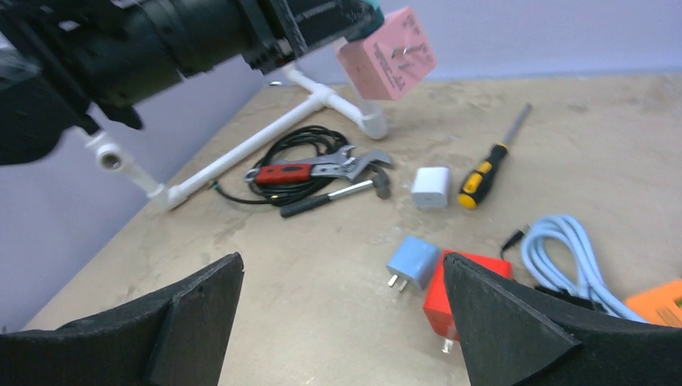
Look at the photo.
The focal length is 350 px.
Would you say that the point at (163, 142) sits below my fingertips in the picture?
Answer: No
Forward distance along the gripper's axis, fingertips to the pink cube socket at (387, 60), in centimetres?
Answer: 20.3 centimetres
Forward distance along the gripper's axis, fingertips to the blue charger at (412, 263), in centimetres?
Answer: 11.2 centimetres
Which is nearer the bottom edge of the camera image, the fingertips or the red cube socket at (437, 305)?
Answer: The red cube socket at (437, 305)
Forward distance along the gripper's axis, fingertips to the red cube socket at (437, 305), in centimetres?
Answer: 4.8 centimetres
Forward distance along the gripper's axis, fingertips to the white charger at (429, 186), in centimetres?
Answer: 21.0 centimetres
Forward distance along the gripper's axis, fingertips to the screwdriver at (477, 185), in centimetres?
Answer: 19.2 centimetres
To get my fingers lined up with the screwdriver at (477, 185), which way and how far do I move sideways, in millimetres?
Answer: Right: 146 millimetres
